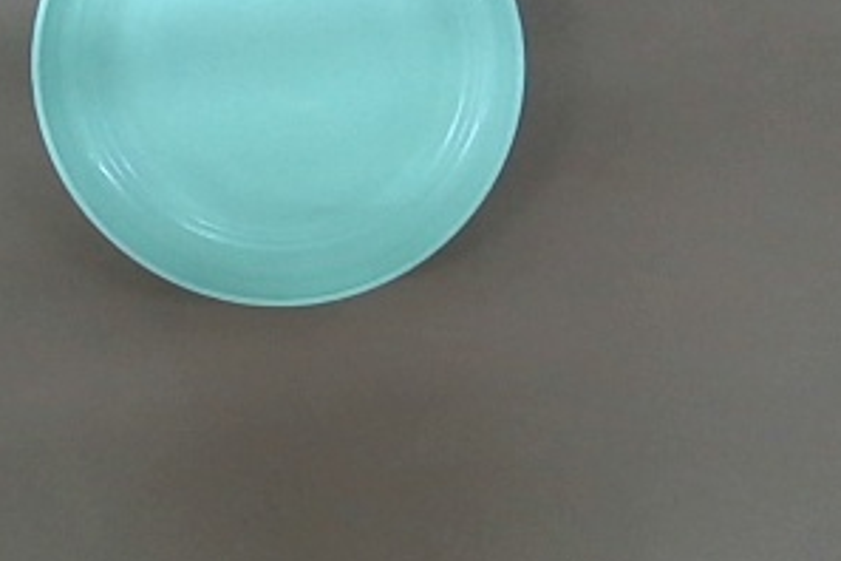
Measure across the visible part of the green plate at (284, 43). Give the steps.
Real size ≈ 19.7 cm
Edges: (32, 65), (522, 65)
Size in pixels = 522 - 32 = 490 px
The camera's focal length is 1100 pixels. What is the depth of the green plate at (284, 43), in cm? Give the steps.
Distance = focal length · real size / size in pixels = 1100 · 19.7 / 490 = 44.2 cm
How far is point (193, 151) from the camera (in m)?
0.472
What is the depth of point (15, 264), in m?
0.489
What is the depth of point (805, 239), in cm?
49.9
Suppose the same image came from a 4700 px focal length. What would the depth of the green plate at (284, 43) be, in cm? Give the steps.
Distance = focal length · real size / size in pixels = 4700 · 19.7 / 490 = 189.0 cm
